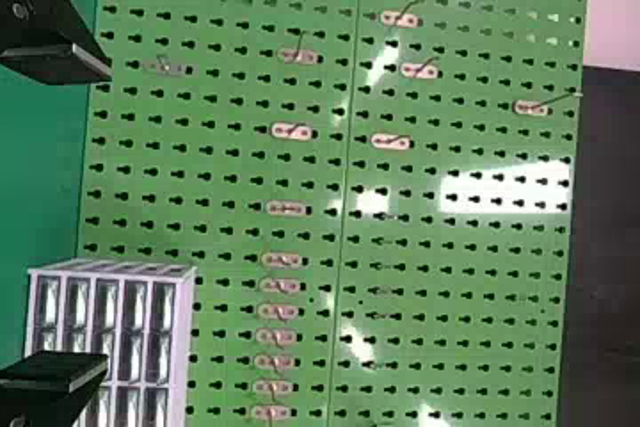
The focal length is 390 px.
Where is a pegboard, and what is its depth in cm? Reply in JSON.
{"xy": [424, 226], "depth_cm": 77.6}
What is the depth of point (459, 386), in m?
0.786
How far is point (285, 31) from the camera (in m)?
0.745
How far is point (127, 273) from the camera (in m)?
0.591
